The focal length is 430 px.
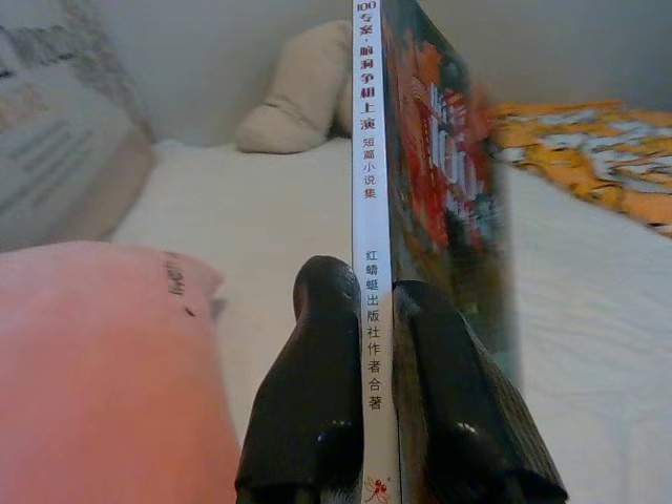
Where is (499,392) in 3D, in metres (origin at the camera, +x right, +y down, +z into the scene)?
(0.024, 0.021, 0.065)

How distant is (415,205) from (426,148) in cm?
3.1

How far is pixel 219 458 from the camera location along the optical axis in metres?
0.231

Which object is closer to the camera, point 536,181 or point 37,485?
point 37,485

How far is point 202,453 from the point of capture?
0.226 meters

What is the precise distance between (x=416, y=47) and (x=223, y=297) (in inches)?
15.97

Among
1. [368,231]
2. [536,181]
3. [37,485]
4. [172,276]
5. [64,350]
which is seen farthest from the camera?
[536,181]

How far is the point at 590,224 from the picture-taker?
659mm

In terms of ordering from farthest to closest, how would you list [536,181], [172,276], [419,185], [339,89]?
[339,89]
[536,181]
[172,276]
[419,185]

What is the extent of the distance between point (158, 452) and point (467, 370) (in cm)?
20.2

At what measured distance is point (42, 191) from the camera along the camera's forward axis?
563mm

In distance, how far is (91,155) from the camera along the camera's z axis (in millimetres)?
738

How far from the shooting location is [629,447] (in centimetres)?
32.7

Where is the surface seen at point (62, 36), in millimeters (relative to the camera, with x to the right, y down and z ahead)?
(-507, -402, 773)

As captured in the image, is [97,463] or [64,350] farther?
[64,350]

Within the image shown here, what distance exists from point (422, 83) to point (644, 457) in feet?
1.090

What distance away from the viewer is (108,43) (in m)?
0.984

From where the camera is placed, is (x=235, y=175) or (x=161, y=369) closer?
(x=161, y=369)

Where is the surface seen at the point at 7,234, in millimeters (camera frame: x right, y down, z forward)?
(-374, -24, 477)

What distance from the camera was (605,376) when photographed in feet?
1.277

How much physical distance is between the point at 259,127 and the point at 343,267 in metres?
0.977

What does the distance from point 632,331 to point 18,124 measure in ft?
2.557

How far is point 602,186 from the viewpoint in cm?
75.1
